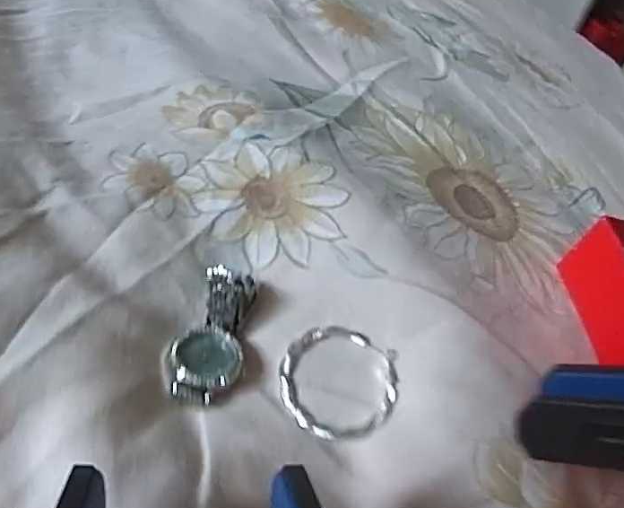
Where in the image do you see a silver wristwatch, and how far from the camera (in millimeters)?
(209,343), 174 millimeters

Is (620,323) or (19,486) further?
(620,323)

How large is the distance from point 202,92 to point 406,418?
0.17 m

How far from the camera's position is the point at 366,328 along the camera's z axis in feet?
0.64

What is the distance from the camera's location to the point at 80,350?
0.15 meters

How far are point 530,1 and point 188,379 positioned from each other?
83.4cm

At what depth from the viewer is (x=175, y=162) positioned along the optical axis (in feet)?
0.72

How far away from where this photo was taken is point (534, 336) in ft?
0.74

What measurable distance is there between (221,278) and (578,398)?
124mm

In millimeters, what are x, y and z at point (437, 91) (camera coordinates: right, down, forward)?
(86, -108, 349)

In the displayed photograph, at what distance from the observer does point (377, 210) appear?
0.22 meters

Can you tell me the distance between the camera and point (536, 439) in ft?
0.46

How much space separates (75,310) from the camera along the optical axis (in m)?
0.16

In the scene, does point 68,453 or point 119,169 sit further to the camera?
point 119,169

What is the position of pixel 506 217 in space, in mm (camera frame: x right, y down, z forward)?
(101, -21, 274)

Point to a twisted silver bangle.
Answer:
[340,394]

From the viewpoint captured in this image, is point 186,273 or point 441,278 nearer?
point 186,273

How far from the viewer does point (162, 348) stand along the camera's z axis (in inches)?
6.52

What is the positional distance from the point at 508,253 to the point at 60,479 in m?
0.21
